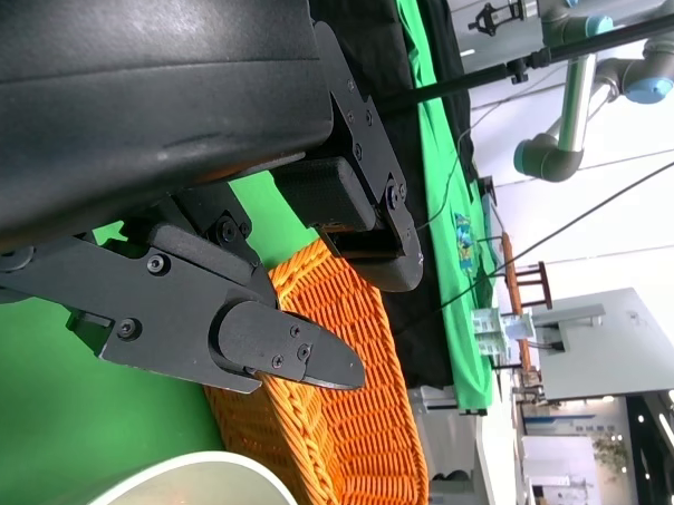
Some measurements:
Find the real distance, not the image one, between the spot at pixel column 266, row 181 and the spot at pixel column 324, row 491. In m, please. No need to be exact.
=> 0.28 meters
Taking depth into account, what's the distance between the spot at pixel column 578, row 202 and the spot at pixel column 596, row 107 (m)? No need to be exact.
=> 0.55 meters
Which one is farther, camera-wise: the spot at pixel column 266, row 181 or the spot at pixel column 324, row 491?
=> the spot at pixel column 266, row 181
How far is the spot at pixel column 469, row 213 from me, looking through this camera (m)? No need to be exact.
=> 1.06 meters
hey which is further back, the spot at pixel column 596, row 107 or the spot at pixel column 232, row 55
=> the spot at pixel column 596, row 107
